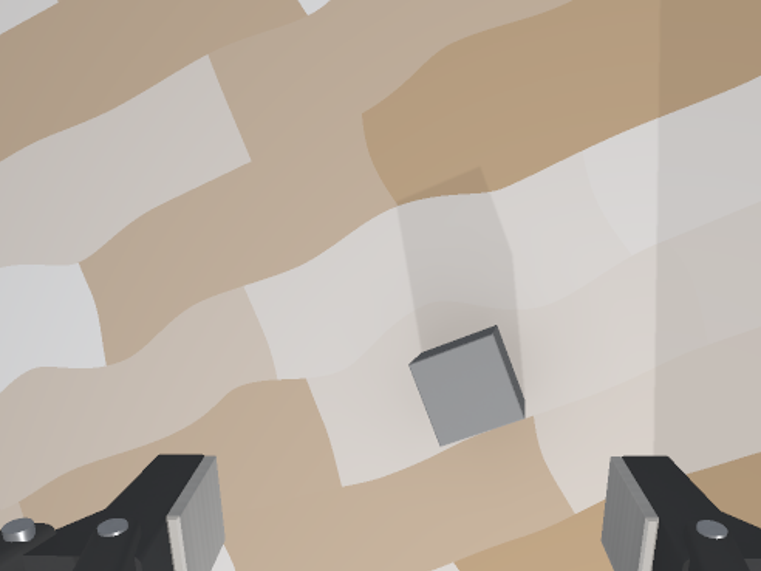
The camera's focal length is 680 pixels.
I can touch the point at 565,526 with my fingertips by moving 5.6 centimeters right, 6.8 centimeters down and 9.4 centimeters forward.
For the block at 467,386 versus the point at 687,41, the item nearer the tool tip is the block at 467,386.
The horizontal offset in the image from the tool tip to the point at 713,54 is 9.6 centimeters right.
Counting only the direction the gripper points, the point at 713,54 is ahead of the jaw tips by 11.7 centimeters.
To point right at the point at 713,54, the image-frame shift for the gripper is up.
